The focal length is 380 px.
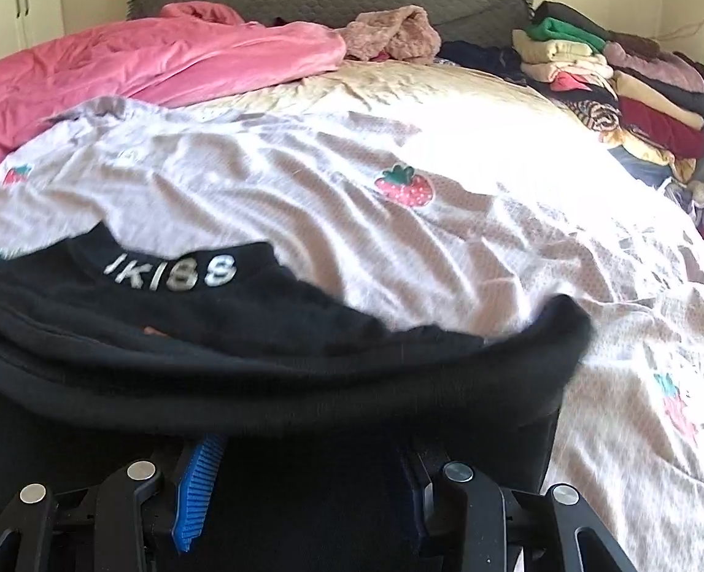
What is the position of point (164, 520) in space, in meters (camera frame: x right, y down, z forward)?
(-0.036, 0.047, 0.058)

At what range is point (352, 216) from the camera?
305 mm

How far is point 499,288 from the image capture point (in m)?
0.242

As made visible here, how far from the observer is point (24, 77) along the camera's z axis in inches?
23.58

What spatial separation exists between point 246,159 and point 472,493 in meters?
0.360

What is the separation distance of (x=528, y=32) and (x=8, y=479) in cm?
207.5

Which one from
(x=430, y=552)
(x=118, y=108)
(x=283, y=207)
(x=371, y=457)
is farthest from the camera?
(x=118, y=108)

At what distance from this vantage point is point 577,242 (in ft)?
0.945

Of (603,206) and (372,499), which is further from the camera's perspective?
(603,206)

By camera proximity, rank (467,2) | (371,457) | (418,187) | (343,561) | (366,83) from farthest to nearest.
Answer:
(467,2)
(366,83)
(418,187)
(371,457)
(343,561)

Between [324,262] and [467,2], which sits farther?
[467,2]

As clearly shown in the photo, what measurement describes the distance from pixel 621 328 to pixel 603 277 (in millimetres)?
62

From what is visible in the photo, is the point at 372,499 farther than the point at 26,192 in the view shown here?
No

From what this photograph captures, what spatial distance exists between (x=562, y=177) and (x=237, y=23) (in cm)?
131.6

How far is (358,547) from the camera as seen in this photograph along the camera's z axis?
0.120 metres

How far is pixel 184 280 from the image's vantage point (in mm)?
212

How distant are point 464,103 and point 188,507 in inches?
35.65

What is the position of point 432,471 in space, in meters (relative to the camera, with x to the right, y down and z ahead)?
(0.020, 0.043, 0.081)

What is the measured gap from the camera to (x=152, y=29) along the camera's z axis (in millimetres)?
714

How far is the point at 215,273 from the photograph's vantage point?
0.723ft

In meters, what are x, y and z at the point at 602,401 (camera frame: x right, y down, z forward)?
(0.148, 0.063, 0.176)

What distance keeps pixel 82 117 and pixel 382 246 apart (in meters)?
0.651

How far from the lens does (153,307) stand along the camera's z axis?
7.86 inches
